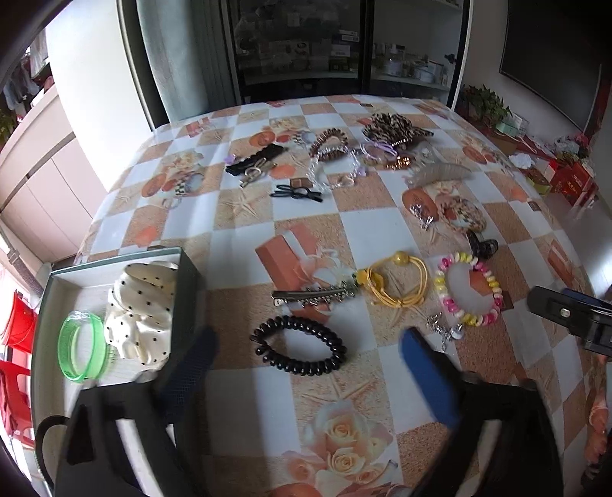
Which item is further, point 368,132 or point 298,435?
point 368,132

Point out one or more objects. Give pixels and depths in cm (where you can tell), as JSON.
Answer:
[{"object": "green bangle", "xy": [80, 352]}, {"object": "silver hair clip", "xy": [316, 296], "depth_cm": 17.2}, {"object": "black spiral hair tie", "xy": [298, 350]}, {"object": "pink-and-yellow bead bracelet", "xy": [469, 293]}, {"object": "grey tray", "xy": [187, 291], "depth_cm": 16.3}, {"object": "yellow hair tie", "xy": [394, 283]}]

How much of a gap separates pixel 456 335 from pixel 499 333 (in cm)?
5.5

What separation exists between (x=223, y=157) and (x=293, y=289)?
0.235 metres

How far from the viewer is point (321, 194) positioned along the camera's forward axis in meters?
0.230

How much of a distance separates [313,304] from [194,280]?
0.328 ft

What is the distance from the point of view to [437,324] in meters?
0.161

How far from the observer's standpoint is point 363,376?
0.475 feet

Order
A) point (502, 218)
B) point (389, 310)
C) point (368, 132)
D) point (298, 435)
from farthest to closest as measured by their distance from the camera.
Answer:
point (368, 132) > point (502, 218) > point (389, 310) > point (298, 435)

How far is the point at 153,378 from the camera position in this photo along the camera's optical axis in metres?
0.062

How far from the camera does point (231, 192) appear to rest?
9.91 inches

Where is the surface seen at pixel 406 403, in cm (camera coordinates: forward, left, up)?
(13.1, -6.7, -9.8)

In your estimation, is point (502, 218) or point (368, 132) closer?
point (502, 218)

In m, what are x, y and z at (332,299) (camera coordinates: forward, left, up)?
(0.178, -0.018, -0.029)

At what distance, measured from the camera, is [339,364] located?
0.145 meters

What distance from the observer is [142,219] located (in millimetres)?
233

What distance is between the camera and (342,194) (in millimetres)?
242

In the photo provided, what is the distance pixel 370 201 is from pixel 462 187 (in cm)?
14.3
